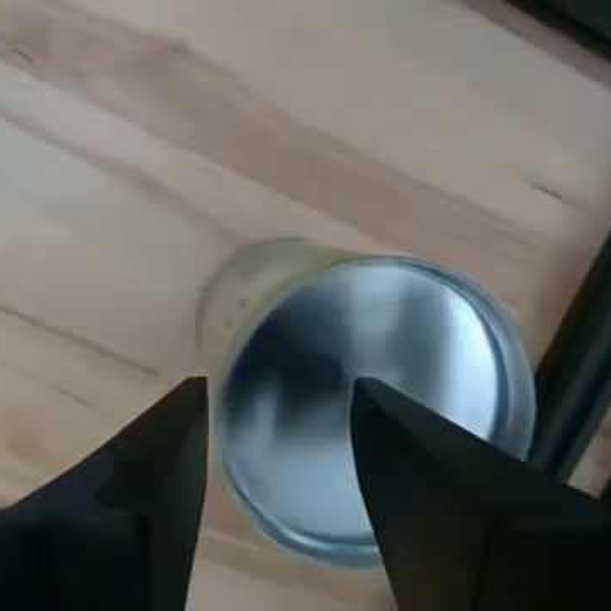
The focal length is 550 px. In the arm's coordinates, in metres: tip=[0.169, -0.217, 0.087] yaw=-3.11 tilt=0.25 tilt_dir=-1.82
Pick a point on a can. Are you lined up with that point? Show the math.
Can: pixel (318, 314)
Where the gripper would land: (280, 400)
Offset right in the picture ~ 0.009 m
Offset up in the picture ~ 0.017 m
Picture right, in the arm's axes = (cos(yaw), sin(yaw)) = (cos(-3.11), sin(-3.11)) = (-1.000, -0.032)
Picture up, in the arm's axes = (-sin(yaw), cos(yaw)) = (0.032, -1.000)
Move = offset right * picture right + offset up * picture up = 0.009 * (-1.000, -0.032) + 0.017 * (0.032, -1.000) = (-0.008, -0.017) m
New position = tip + move = (0.169, -0.217) + (-0.008, -0.017) = (0.161, -0.234) m
Distance to move = sqrt((-0.008)**2 + (-0.017)**2) = 0.019 m
Lined up (within 0.02 m)? 0.019 < 0.02, so yes
